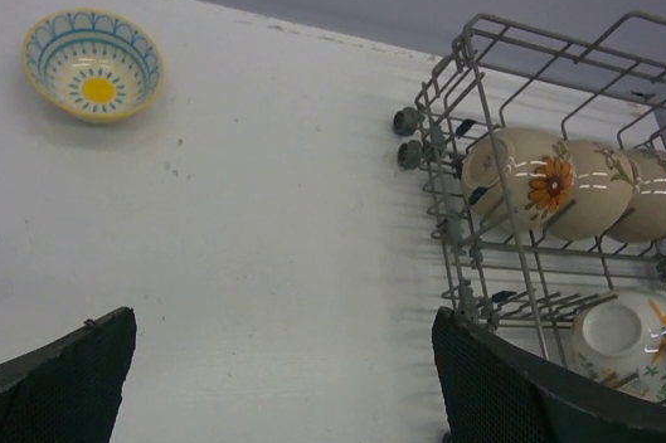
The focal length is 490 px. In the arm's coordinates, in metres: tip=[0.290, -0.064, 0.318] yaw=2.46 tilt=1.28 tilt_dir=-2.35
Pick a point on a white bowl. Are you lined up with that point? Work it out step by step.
White bowl: pixel (622, 335)
Where the gripper would land, going straight down: (175, 429)
Offset right in the image ~ 0.388 m
Offset up in the image ~ 0.082 m
Image right, in the arm's axes = (cos(yaw), sin(yaw)) = (cos(2.46), sin(2.46)) = (-0.777, 0.630)
Image up, in the arm's axes = (-sin(yaw), cos(yaw)) = (-0.630, -0.777)
Move = offset right * image right + offset up * image up = 0.388 * (-0.777, 0.630) + 0.082 * (-0.630, -0.777) = (-0.353, 0.181) m
Target = tip + move = (0.290, -0.064) + (-0.353, 0.181) = (-0.063, 0.117) m
Length of the move = sqrt((-0.353)**2 + 0.181**2) = 0.397 m
Lined up (within 0.02 m)? 0.397 >= 0.02, so no
